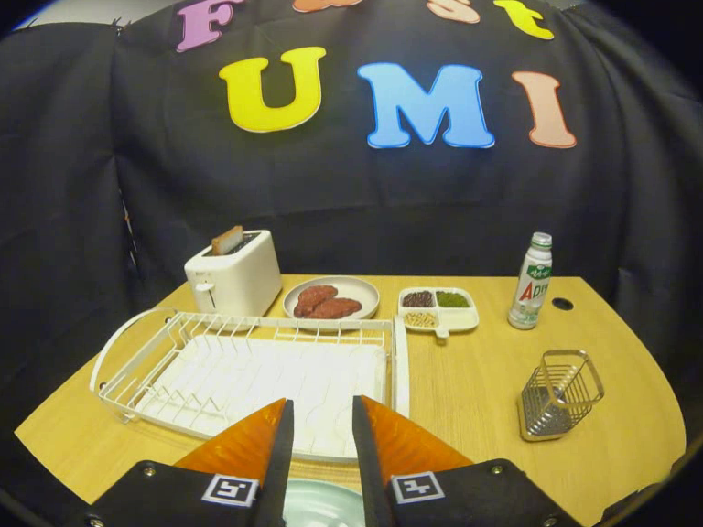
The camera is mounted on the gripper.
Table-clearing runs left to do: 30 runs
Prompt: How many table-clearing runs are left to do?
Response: 30 runs

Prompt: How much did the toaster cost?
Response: I can't tell the toaster's price from the photo.

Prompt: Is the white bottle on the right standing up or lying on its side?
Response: The white bottle is standing upright.

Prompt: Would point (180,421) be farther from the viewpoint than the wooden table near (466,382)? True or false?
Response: False

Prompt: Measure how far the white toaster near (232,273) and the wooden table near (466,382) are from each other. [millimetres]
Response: 428 mm

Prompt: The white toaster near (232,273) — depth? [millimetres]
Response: 489 mm

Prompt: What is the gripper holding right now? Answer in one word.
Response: Nothing

